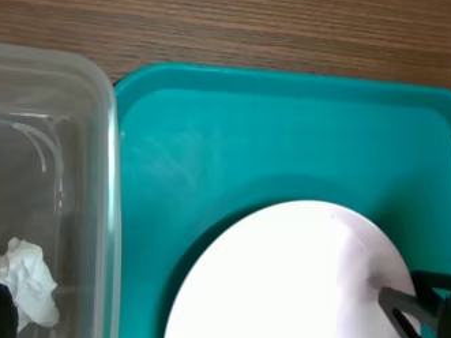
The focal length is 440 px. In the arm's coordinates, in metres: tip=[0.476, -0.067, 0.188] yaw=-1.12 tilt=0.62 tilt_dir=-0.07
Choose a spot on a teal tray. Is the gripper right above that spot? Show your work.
Teal tray: pixel (247, 139)
Going straight down, the gripper lands at: (123, 228)
Offset right in the picture: about 0.082 m
Offset up in the picture: about 0.058 m
Picture right, in the arm's axes = (cos(yaw), sin(yaw)) = (cos(-1.12), sin(-1.12)) = (0.436, -0.900)
Picture up, in the arm's axes = (-sin(yaw), cos(yaw)) = (0.900, 0.436)
Move = offset right * picture right + offset up * picture up = 0.082 * (0.436, -0.900) + 0.058 * (0.900, 0.436) = (0.088, -0.049) m
Target = tip + move = (0.476, -0.067) + (0.088, -0.049) = (0.564, -0.116) m
Length of the move = sqrt(0.088^2 + (-0.049)^2) = 0.101 m
Lined up (within 0.02 m)? 0.101 >= 0.02, so no
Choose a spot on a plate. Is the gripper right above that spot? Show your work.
Plate: pixel (280, 330)
Going straight down, the gripper lands at: (123, 228)
Offset right in the picture: about 0.107 m
Offset up in the picture: about -0.072 m
Picture right, in the arm's axes = (cos(yaw), sin(yaw)) = (cos(-1.12), sin(-1.12)) = (0.436, -0.900)
Picture up, in the arm's axes = (-sin(yaw), cos(yaw)) = (0.900, 0.436)
Move = offset right * picture right + offset up * picture up = 0.107 * (0.436, -0.900) + (-0.072) * (0.900, 0.436) = (-0.018, -0.128) m
Target = tip + move = (0.476, -0.067) + (-0.018, -0.128) = (0.458, -0.195) m
Length of the move = sqrt((-0.018)^2 + (-0.128)^2) = 0.129 m
Lined up (within 0.02 m)? 0.129 >= 0.02, so no
